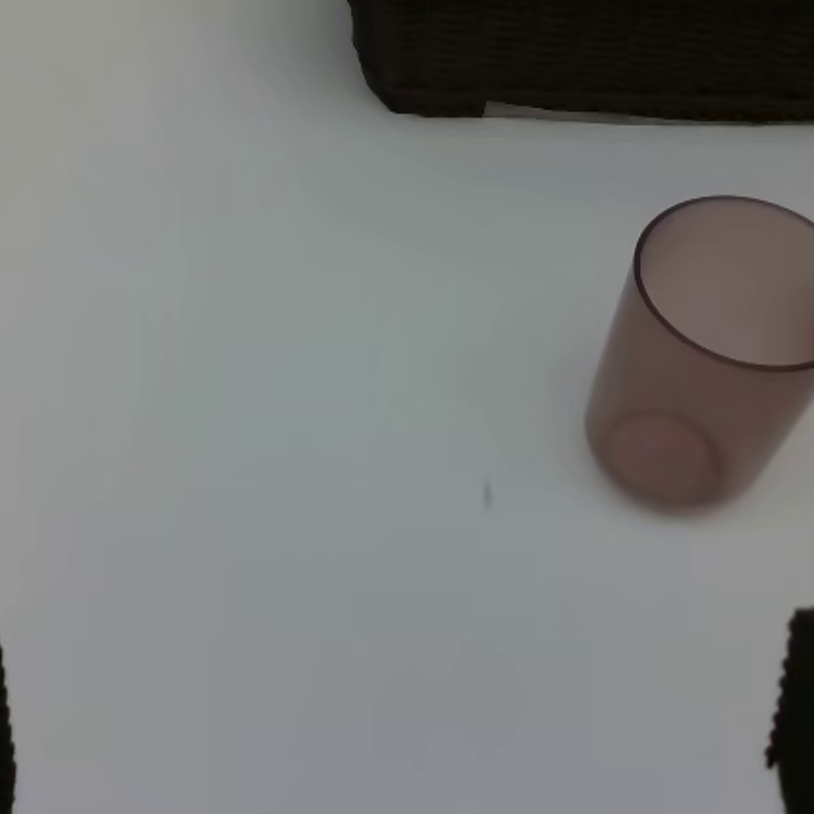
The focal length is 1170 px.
Estimate the physical length of the mauve cup from the picture. In inches, please. Digits only.
Answer:
4.4
The mauve cup is how far from the camera? In inches, please. Digits only.
Answer:
16.2
Ignore everything else; how wide is the mauve cup? In inches, please. Digits only.
Answer:
2.7
